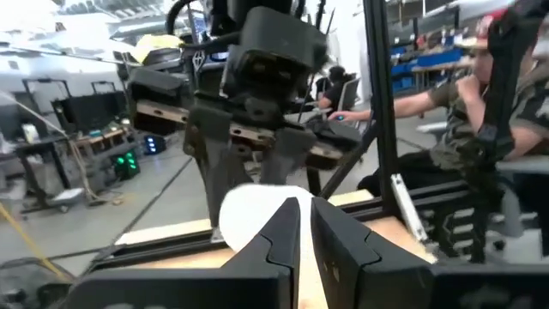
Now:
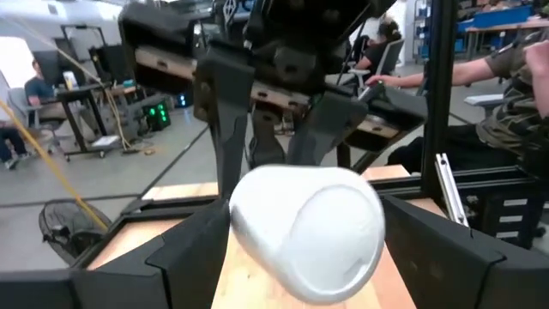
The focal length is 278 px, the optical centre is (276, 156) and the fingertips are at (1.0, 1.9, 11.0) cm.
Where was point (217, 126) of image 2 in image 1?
[204, 159]
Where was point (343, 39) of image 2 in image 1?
[293, 89]
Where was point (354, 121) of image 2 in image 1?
[307, 147]
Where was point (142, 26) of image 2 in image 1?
[145, 86]
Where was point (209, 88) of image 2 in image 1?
[197, 129]
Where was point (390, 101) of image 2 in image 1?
[333, 131]
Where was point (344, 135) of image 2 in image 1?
[302, 158]
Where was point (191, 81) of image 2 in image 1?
[183, 124]
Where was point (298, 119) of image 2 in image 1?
[266, 149]
